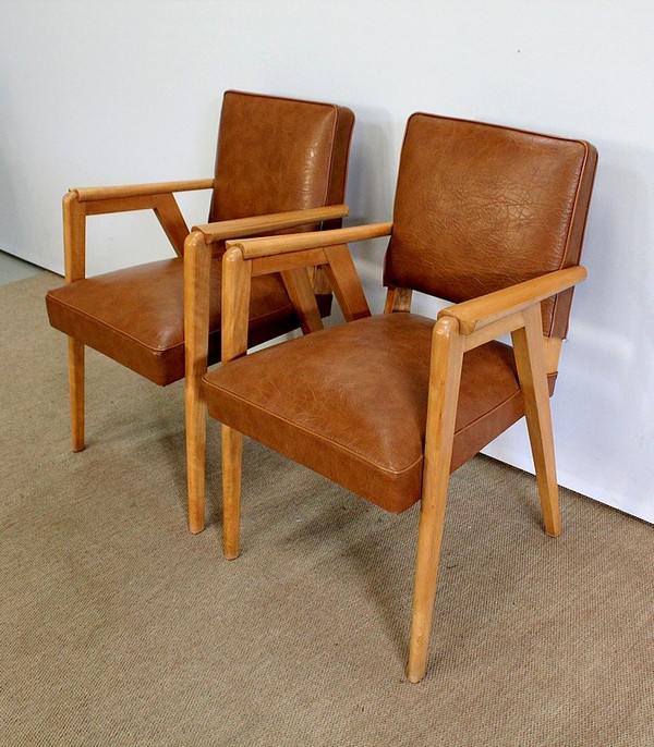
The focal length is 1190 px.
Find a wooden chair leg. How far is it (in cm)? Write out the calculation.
Position in the image: (433, 486)
Edges: (413, 682), (449, 319)
Apparent span = √((449 - 413)² + (682 - 319)²) = 365 px
True span ≈ 59.2 cm
Distance = focal length × true span / apparent span = 1190 × 59.2 / 365 = 193.0 cm
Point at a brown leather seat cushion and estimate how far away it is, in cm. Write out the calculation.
Position in the image: (363, 403)
Edges: (208, 399), (522, 405)
Apparent span = √((522 - 208)² + (405 - 399)²) = 314 px
True span ≈ 54.4 cm
Distance = focal length × true span / apparent span = 1190 × 54.4 / 314 = 206.2 cm
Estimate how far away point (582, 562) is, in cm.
237.1
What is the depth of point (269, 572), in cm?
233.6
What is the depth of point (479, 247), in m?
2.243
